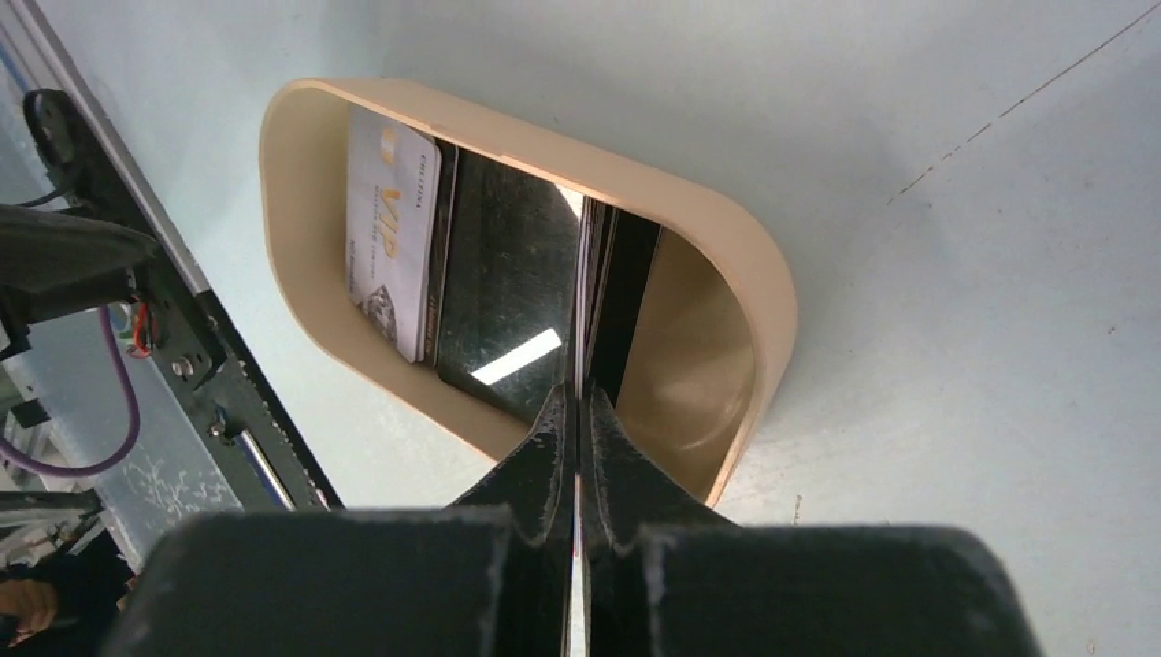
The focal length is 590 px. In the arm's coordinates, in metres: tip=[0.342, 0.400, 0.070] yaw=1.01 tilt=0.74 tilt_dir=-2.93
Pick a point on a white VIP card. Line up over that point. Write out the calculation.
White VIP card: at (393, 153)
Where the gripper would land: (660, 334)
Gap right in the picture ≈ -0.087 m
Gap up in the picture ≈ 0.052 m
Picture right, in the arm's axes = (cos(yaw), sin(yaw)) = (cos(1.01), sin(1.01)) = (0.532, 0.847)
Picture up, in the arm's axes = (-sin(yaw), cos(yaw)) = (-0.847, 0.532)
Move = gap right × picture right + gap up × picture up = -0.087 × (0.532, 0.847) + 0.052 × (-0.847, 0.532) = (-0.090, -0.046) m
Target = tip + move = (0.342, 0.400) + (-0.090, -0.046) = (0.252, 0.354) m
Length of the move = √((-0.090)² + (-0.046)²) = 0.101 m
Already lined up (within 0.02 m)? 0.101 ≥ 0.02, so no
